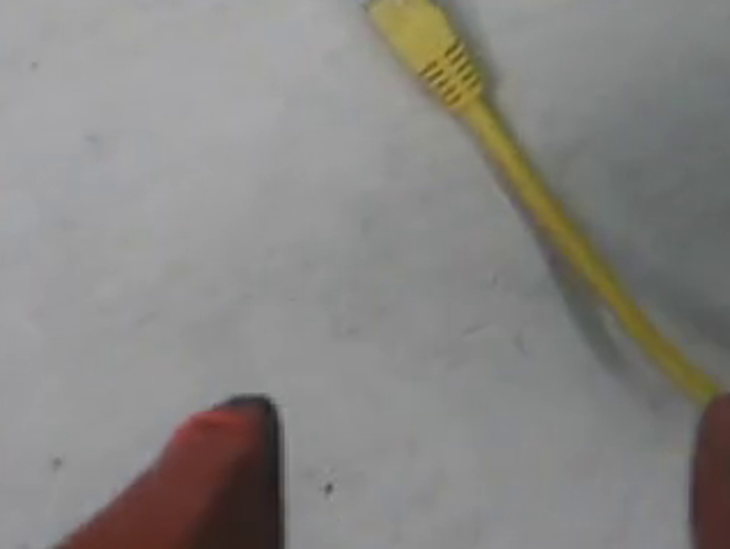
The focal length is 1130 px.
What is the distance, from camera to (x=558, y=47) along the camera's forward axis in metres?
0.226

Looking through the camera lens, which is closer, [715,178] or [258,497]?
[258,497]

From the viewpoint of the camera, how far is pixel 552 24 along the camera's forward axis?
0.226 m

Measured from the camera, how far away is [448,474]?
220 millimetres

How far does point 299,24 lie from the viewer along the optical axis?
0.214m

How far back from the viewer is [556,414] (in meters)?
0.226

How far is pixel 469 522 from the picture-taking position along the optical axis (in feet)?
0.726

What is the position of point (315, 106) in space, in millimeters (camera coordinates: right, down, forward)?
(-9, -32, 214)

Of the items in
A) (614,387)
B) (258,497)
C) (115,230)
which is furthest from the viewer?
(614,387)

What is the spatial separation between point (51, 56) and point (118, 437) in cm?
6.8

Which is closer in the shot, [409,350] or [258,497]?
[258,497]

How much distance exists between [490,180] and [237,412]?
0.120 metres

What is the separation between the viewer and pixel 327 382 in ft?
0.704

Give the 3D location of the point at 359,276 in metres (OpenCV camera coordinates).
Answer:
(-0.001, 0.000, 0.216)

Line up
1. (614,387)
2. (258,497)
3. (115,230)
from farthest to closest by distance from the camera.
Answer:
(614,387) → (115,230) → (258,497)

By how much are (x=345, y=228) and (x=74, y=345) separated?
0.052 meters

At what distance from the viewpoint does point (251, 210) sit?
0.212 m

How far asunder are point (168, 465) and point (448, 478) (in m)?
0.125

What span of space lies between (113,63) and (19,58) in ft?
0.051

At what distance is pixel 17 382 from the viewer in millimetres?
202

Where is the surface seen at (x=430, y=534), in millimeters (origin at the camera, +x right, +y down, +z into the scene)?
(13, 49, 219)

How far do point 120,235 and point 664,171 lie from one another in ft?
0.360

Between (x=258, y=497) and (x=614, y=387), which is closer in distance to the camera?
(x=258, y=497)
